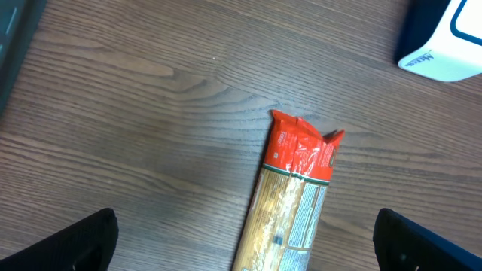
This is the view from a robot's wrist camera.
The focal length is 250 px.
the long orange pasta packet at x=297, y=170 lateral offset from jaws: 2.4 in right.
remaining fingertip advance to the long orange pasta packet: 6.2 in.
